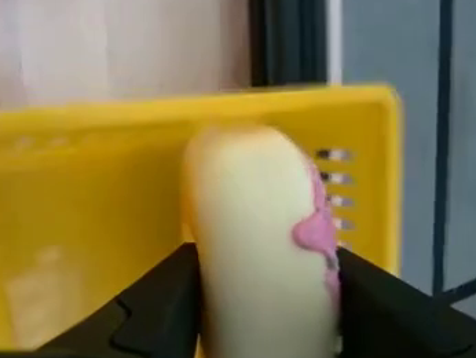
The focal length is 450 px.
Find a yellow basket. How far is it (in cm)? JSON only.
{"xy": [35, 197], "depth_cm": 12.8}
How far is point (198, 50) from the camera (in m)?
0.15
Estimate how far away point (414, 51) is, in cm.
139.8
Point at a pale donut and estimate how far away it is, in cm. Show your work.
Location: (249, 183)
Edges: (203, 287), (334, 270)
Apparent span = √((334 − 203)² + (287 − 270)²) = 132 px
True span ≈ 2.6 cm
Depth = focal length × true span / apparent span = 450 × 2.6 / 132 = 8.9 cm
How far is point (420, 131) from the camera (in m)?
1.46
